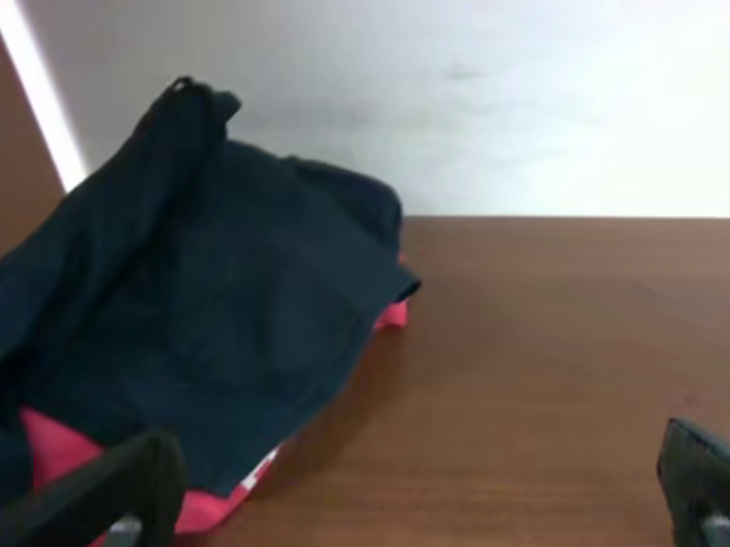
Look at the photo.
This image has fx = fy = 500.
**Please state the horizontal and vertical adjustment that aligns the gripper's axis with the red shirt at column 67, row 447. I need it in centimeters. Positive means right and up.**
[-18.3, -11.8]

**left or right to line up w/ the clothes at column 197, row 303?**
left

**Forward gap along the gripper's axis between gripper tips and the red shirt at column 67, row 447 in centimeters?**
11.5

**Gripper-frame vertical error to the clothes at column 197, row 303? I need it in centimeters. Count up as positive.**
-8.4

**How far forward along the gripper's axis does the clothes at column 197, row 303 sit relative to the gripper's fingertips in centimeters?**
20.3

